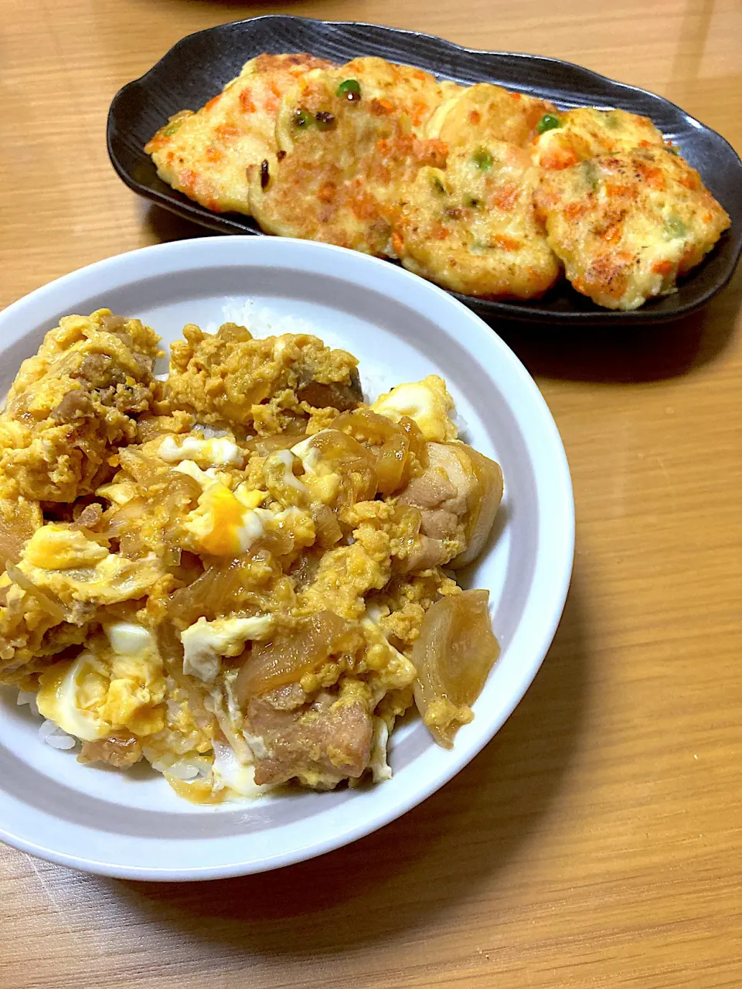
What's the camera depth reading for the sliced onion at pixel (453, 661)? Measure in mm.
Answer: about 279 millimeters
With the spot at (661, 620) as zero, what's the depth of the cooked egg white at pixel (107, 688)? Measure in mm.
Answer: about -54 millimeters
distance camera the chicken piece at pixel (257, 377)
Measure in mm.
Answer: about 318 millimeters
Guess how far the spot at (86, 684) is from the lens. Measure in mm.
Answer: about 283 millimeters
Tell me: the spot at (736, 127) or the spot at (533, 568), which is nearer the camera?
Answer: the spot at (533, 568)
